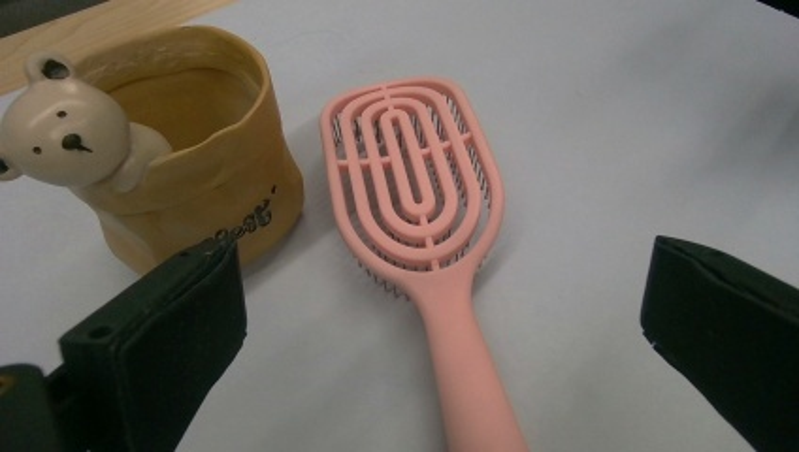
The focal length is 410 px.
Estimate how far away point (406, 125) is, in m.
0.193
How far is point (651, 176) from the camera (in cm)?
23.0
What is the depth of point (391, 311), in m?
0.181
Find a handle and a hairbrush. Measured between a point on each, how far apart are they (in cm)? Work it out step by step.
Handle: at (481, 424), depth ≈ 13.3 cm
Hairbrush: at (415, 181), depth ≈ 18.2 cm
Gap in the image plane ≈ 8.7 cm
Depth gap = 18.2 - 13.3 = 4.9 cm
Total distance = √(gap in the image plane² + depth gap²) = √(8.7² + 4.9²) = 10.0 cm
